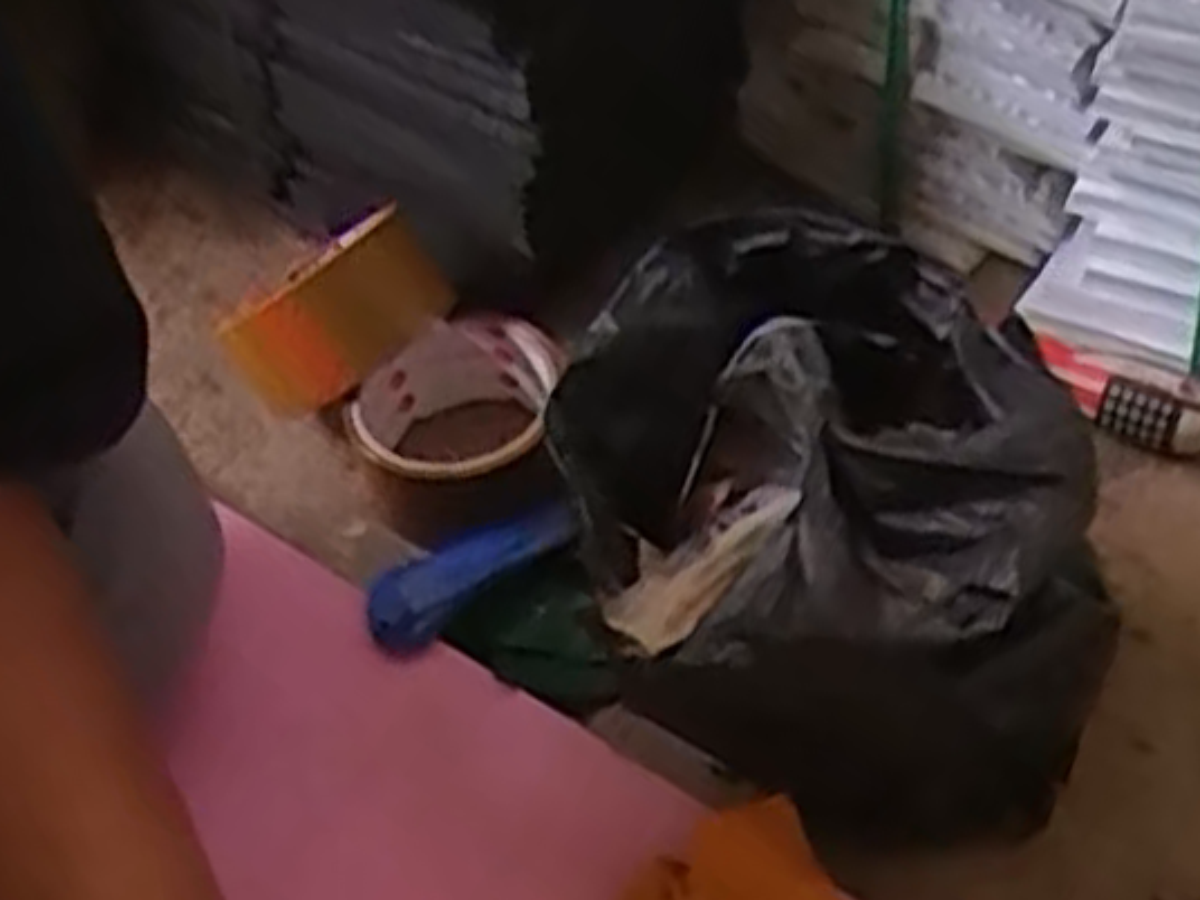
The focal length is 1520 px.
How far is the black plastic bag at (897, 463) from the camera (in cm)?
50.4
